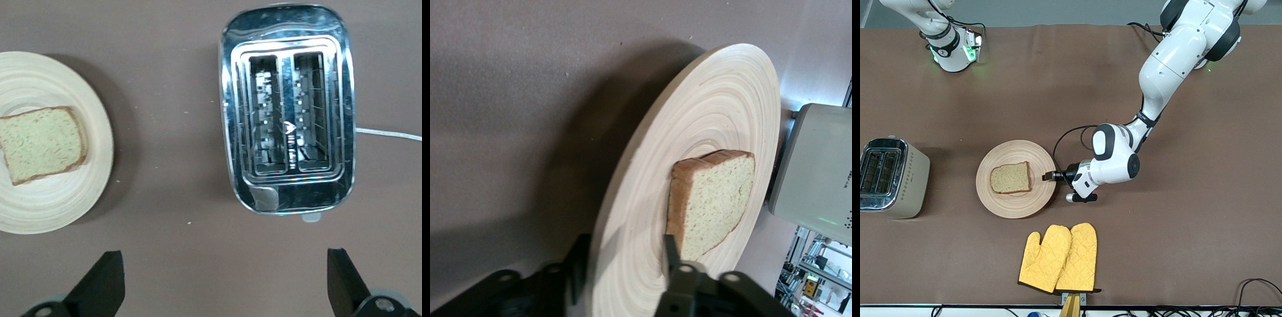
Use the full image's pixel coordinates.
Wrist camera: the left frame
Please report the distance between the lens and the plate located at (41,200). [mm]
Depth: 592 millimetres.
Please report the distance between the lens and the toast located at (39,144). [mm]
Depth: 578 millimetres.
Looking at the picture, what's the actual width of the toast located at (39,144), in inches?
roughly 5.6 inches
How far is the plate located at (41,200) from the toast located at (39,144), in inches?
Roughly 3.8 inches.
